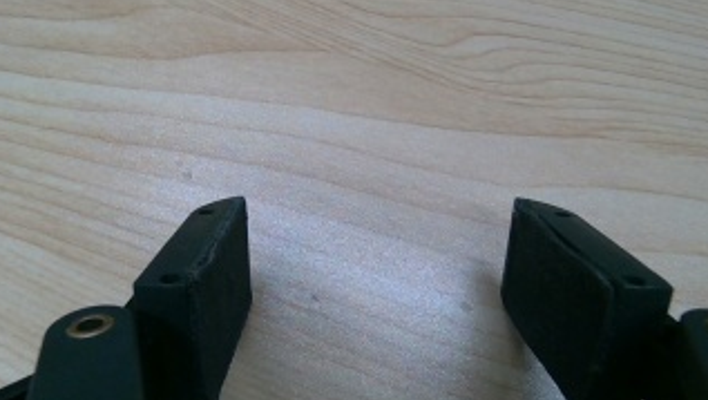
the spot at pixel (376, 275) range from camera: 10.9 centimeters
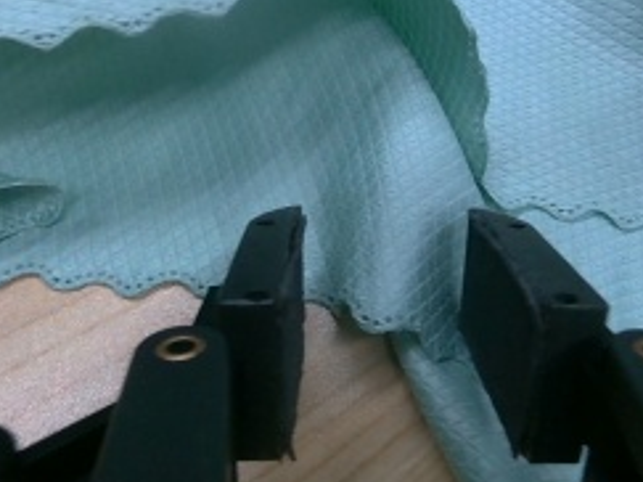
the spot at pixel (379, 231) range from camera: 9.3 centimeters
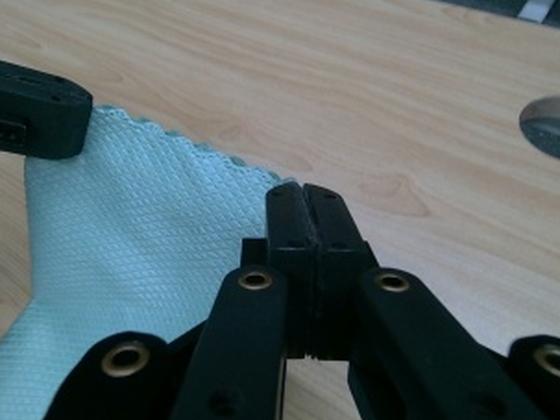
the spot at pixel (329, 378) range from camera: 17.2 centimeters
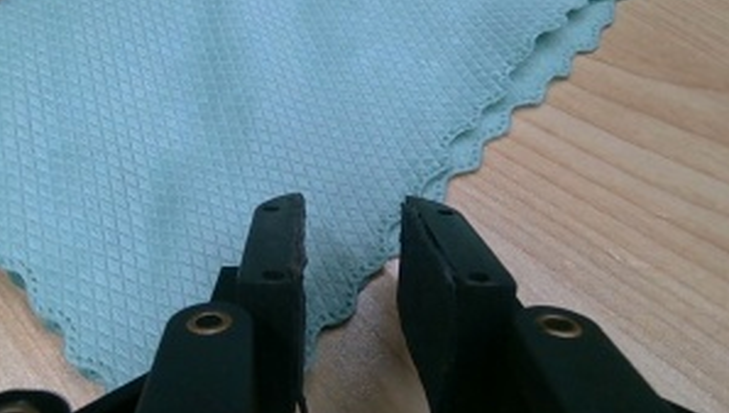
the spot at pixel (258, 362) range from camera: 7.1 centimeters
